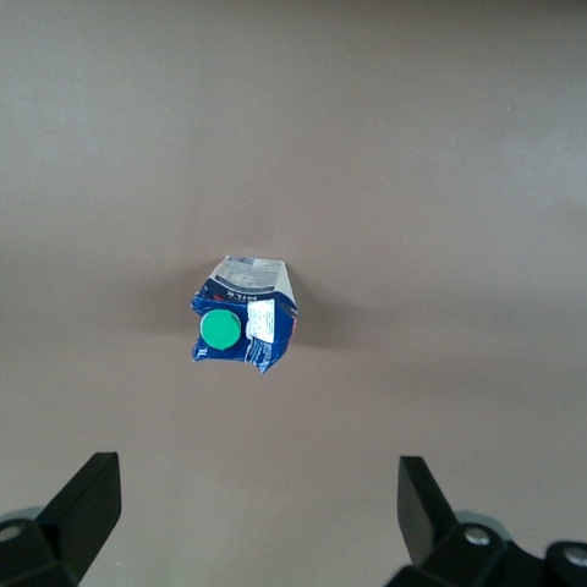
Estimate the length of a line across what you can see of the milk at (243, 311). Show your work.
Actual span ≈ 8.9 cm
Edge pixels: (191, 303), (294, 320)
Span in the image = √((294 - 191)² + (320 - 303)²) = 104 px
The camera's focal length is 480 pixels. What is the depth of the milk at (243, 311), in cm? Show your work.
Depth = focal length · actual span / span in the image = 480 · 8.9 / 104 = 41.1 cm
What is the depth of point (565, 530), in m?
0.65
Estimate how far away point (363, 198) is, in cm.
55.3
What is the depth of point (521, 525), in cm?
65.0
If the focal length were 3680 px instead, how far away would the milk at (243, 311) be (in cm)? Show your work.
Depth = focal length · actual span / span in the image = 3680 · 8.9 / 104 = 314.9 cm
